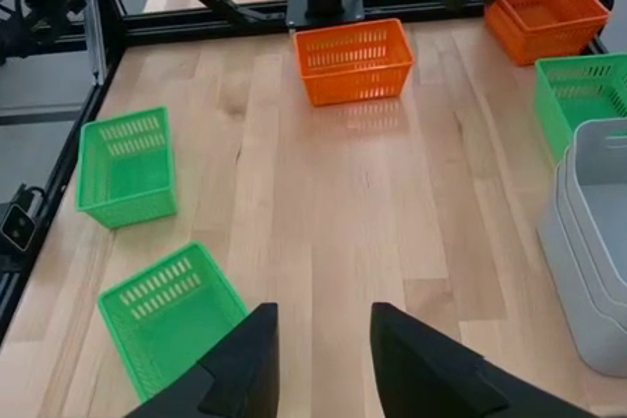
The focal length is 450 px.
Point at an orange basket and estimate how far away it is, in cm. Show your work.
Pixel: (355, 56)
Endpoints: (300, 70), (411, 54)
Size in the image = sqrt((411 - 300)^2 + (70 - 54)^2) = 112 px
True size ≈ 16.4 cm
Depth = focal length * true size / size in the image = 450 * 16.4 / 112 = 65.9 cm
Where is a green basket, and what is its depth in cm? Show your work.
Pixel: (127, 179)
Endpoints: (78, 176), (172, 162)
Size in the image = sqrt((172 - 78)^2 + (176 - 162)^2) = 95 px
True size ≈ 12.0 cm
Depth = focal length * true size / size in the image = 450 * 12.0 / 95 = 56.8 cm
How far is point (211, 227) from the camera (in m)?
0.537
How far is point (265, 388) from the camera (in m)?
0.078
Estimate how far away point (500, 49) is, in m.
0.687
